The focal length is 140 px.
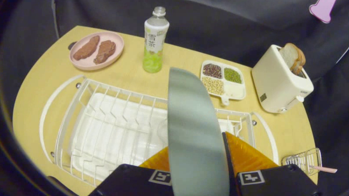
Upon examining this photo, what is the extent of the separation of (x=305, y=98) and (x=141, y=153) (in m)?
1.073

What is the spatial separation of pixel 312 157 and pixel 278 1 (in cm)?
75.4

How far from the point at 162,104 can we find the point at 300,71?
1.489 feet

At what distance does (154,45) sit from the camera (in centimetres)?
35.8

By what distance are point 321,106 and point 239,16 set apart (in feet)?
2.738

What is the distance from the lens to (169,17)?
1.636 feet

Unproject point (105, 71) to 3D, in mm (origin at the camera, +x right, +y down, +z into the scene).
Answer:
(-239, -90, 425)

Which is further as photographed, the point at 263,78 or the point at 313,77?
the point at 313,77

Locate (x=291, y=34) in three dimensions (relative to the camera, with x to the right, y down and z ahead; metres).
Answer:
(0.521, -0.328, 0.416)

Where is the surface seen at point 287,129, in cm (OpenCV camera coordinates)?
(40.4, 15.8, 39.0)

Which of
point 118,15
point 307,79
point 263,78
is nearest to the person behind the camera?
point 307,79

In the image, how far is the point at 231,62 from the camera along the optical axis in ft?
1.900

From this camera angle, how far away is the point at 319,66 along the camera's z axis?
48.7 cm

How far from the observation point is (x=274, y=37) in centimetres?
46.1

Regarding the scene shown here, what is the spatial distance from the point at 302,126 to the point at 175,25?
0.753 m

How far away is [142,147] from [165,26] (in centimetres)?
33.7

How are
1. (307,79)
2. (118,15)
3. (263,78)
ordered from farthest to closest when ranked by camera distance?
1. (118,15)
2. (263,78)
3. (307,79)

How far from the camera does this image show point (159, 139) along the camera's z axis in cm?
31.9

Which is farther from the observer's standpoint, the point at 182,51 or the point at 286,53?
the point at 182,51

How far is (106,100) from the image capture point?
353mm

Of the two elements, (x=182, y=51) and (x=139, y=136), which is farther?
(x=182, y=51)

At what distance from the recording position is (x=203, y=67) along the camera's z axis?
1.659ft

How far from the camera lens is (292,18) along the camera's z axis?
349 mm
